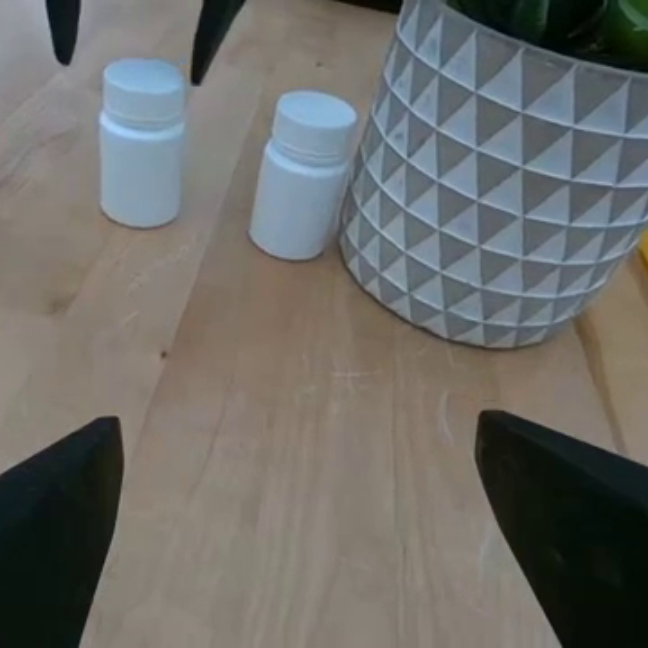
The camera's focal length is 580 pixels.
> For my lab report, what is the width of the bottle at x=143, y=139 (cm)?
About 3.9 cm.
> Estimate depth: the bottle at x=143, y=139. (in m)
About 0.253 m.
